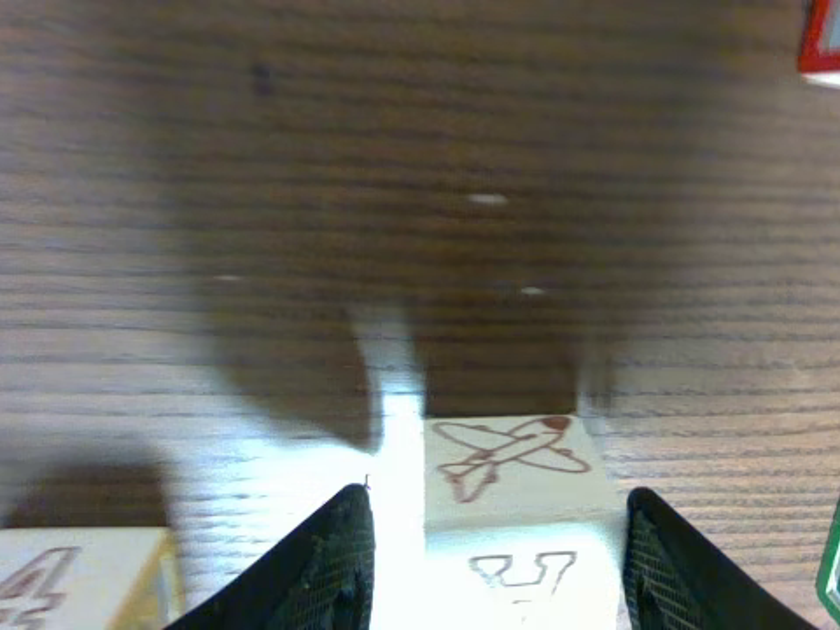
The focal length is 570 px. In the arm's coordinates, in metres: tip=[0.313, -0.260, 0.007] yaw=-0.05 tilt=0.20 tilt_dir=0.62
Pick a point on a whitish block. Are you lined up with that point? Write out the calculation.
Whitish block: pixel (525, 513)
Going straight down, the gripper lands at: (492, 517)
Gap right in the image ≈ 0.003 m
Gap up in the image ≈ 0.009 m
Image right, in the arm's axes = (cos(yaw), sin(yaw)) = (cos(-0.05), sin(-0.05)) = (0.999, -0.050)
Image up, in the arm's axes = (-sin(yaw), cos(yaw)) = (0.050, 0.999)
Move = gap right × image right + gap up × image up = 0.003 × (0.999, -0.050) + 0.009 × (0.050, 0.999) = (0.003, 0.009) m
Target = tip + move = (0.313, -0.260) + (0.003, 0.009) = (0.316, -0.251) m
Length of the move = √(0.003² + 0.009²) = 0.009 m
Lined up (within 0.02 m)? 0.009 < 0.02, so yes
